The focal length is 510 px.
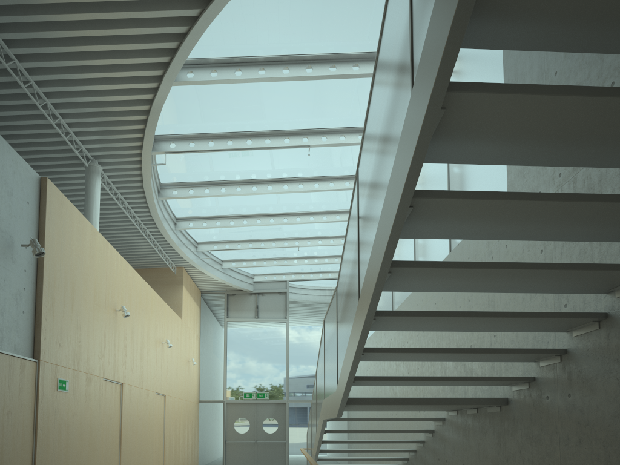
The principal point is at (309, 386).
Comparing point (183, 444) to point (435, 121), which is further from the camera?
point (183, 444)

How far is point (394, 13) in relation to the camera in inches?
93.9

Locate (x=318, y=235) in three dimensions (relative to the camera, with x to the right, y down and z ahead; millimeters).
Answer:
(210, -3881, 13198)

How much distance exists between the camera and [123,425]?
8.51 metres

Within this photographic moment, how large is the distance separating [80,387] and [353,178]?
6469mm

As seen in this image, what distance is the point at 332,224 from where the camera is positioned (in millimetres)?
12477

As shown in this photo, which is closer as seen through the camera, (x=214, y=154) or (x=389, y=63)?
(x=389, y=63)

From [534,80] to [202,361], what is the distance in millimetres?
13355

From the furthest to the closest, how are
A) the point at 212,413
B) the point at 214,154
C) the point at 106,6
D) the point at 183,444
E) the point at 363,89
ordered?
the point at 212,413
the point at 183,444
the point at 214,154
the point at 363,89
the point at 106,6

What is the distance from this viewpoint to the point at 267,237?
13137 mm

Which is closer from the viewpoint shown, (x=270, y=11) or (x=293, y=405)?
(x=270, y=11)

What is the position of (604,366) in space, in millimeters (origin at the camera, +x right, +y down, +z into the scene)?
(1887, -131, 3295)

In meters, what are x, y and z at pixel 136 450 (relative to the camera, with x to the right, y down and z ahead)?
(-3.13, 1.16, 9.29)

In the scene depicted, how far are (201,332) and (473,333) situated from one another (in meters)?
12.1

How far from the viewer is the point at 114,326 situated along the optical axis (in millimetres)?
8074

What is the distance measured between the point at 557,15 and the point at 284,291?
1523cm

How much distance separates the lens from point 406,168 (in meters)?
2.06

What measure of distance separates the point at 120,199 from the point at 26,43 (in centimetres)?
368

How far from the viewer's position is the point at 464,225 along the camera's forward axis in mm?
2554

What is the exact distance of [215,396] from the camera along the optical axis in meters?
16.3

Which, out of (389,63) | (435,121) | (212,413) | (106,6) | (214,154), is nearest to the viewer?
(435,121)

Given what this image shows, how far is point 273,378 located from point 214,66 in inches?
420

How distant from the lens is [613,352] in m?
3.21
